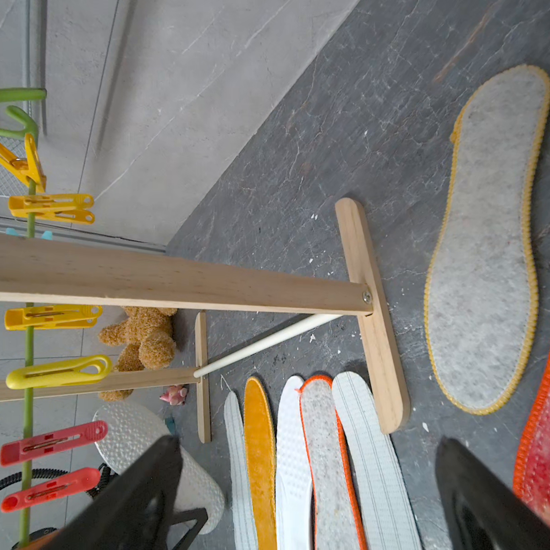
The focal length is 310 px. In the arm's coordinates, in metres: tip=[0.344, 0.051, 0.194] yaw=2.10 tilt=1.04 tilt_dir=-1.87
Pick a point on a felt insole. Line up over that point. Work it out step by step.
Felt insole: at (482, 293)
Going straight down, the gripper lands at: (510, 398)
Offset right in the image ~ -0.008 m
Offset up in the image ~ 0.067 m
Image right, in the arm's axes = (cos(yaw), sin(yaw)) = (cos(2.10), sin(2.10)) = (-0.505, 0.863)
Image up, in the arm's axes = (-sin(yaw), cos(yaw)) = (-0.863, -0.505)
Move = offset right * image right + offset up * image up = -0.008 * (-0.505, 0.863) + 0.067 * (-0.863, -0.505) = (-0.054, -0.041) m
Target = tip + move = (0.344, 0.051) + (-0.054, -0.041) = (0.290, 0.010) m
Length of the move = sqrt((-0.054)**2 + (-0.041)**2) = 0.068 m
Lined up already (within 0.02 m)? 0.068 >= 0.02, so no
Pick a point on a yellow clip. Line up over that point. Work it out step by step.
Yellow clip: at (63, 373)
Going straight down, the gripper lands at: (510, 398)
Offset right in the image ~ -0.186 m
Offset up in the image ~ 0.014 m
Image right, in the arm's axes = (cos(yaw), sin(yaw)) = (cos(2.10), sin(2.10)) = (-0.505, 0.863)
Image up, in the arm's axes = (-sin(yaw), cos(yaw)) = (-0.863, -0.505)
Move = offset right * image right + offset up * image up = -0.186 * (-0.505, 0.863) + 0.014 * (-0.863, -0.505) = (0.082, -0.168) m
Target = tip + move = (0.344, 0.051) + (0.082, -0.168) = (0.426, -0.117) m
Length of the move = sqrt(0.082**2 + (-0.168)**2) = 0.187 m
Lined up already (within 0.02 m)? 0.187 >= 0.02, so no
